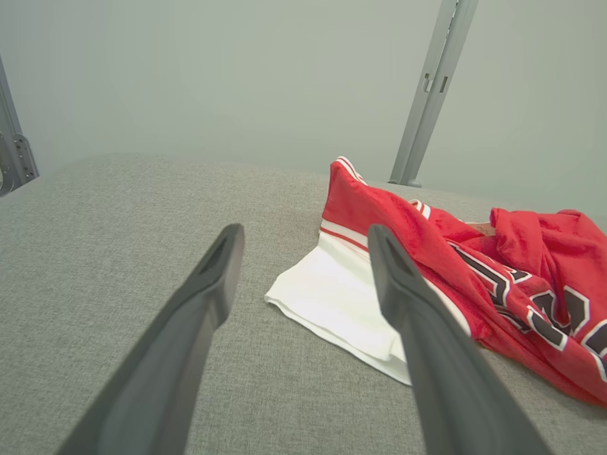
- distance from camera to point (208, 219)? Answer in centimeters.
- 31.8 centimeters
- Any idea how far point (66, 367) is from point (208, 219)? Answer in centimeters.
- 17.1 centimeters
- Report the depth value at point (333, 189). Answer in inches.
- 11.3 inches
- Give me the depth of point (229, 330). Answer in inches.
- 8.5 inches
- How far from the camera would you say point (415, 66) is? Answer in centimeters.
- 66.7 centimeters
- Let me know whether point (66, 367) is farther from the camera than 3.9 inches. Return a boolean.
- true
